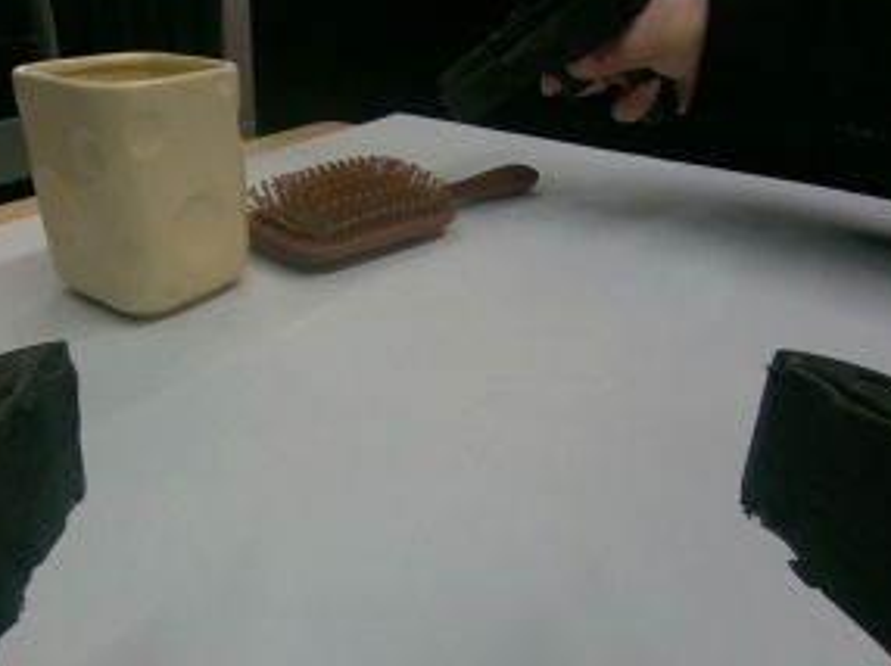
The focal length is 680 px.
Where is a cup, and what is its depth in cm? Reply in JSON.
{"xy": [126, 113], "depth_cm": 27.5}
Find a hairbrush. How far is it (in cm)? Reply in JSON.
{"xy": [341, 210], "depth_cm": 38.9}
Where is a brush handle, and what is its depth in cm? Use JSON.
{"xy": [506, 182], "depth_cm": 48.9}
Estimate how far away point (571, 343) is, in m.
0.32
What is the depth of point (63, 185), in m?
0.31
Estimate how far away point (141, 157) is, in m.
0.29
